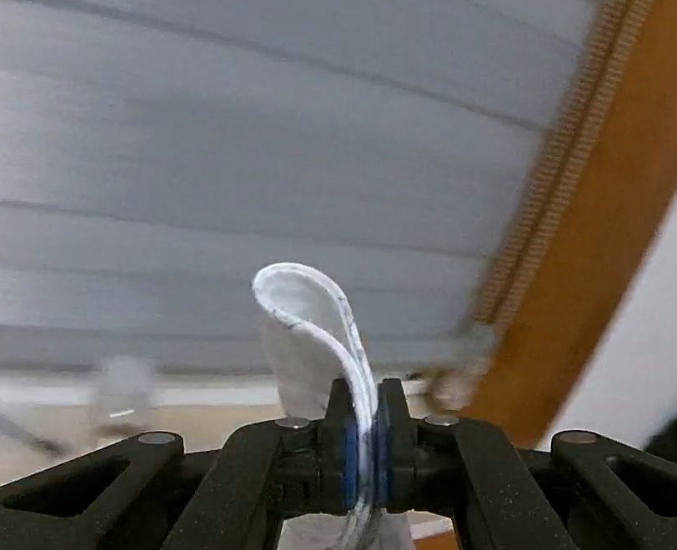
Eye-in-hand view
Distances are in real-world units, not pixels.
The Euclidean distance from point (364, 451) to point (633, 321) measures 23.4 inches.
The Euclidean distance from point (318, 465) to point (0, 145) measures 11.8 inches.
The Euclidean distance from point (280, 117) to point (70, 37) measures 5.6 inches.
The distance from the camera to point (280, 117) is 15.2 inches.
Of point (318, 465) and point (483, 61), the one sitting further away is point (483, 61).
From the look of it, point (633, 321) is 24.1 inches from the camera.
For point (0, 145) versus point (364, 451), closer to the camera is point (364, 451).
